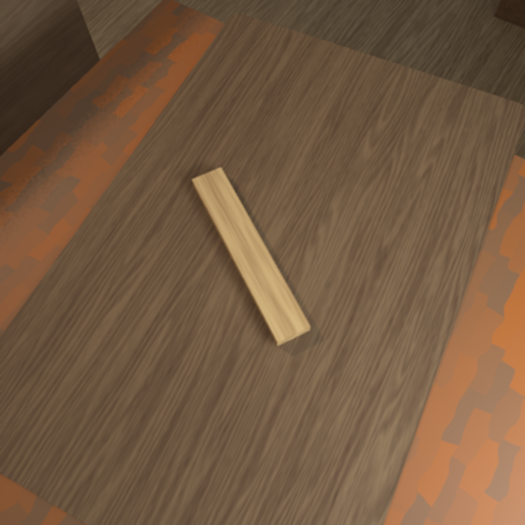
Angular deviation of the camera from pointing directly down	26°
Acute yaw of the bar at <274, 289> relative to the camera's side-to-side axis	64°
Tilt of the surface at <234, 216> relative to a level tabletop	0°
